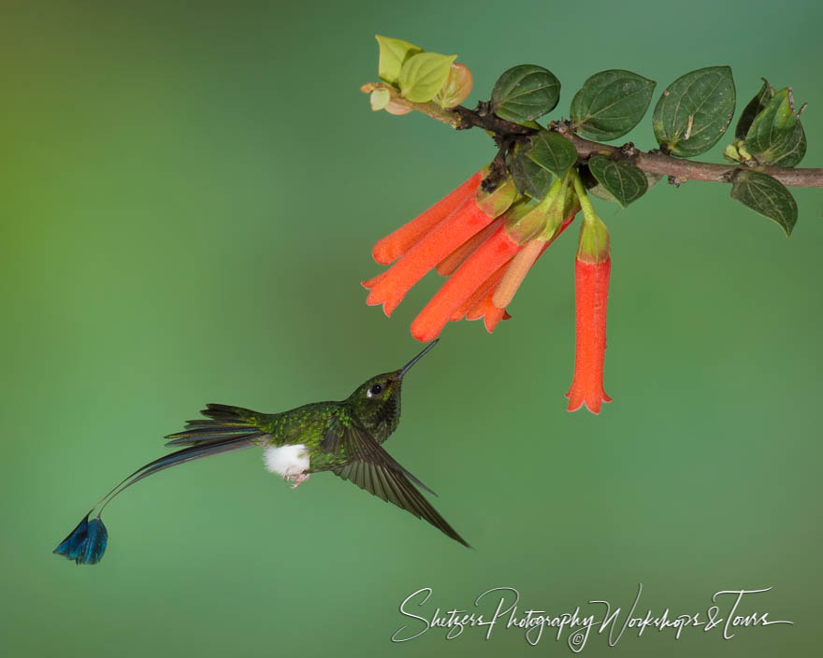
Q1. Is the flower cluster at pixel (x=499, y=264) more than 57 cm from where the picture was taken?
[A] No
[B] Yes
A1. A

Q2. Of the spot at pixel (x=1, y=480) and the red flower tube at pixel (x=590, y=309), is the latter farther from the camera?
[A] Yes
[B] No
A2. B

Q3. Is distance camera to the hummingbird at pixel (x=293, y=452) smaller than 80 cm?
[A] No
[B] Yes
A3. B

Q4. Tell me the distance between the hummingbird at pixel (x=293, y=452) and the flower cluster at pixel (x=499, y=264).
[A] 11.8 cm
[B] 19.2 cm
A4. A

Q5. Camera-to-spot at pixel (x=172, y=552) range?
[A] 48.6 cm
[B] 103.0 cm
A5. A

